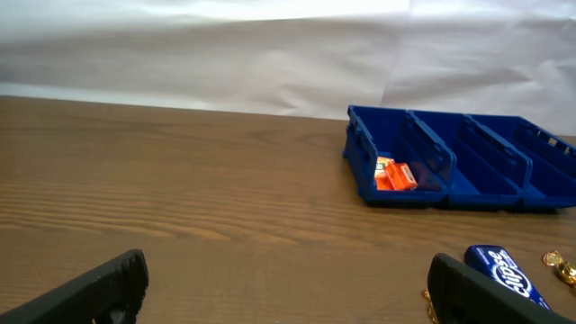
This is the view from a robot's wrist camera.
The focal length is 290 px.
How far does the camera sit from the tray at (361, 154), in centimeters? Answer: 40.5
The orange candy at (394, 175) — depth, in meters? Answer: 0.392
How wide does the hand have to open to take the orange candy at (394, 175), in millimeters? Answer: 50
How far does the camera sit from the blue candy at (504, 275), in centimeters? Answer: 27.1
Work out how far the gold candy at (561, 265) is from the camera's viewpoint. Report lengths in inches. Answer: 12.3
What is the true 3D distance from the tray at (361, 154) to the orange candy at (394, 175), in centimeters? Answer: 5.3
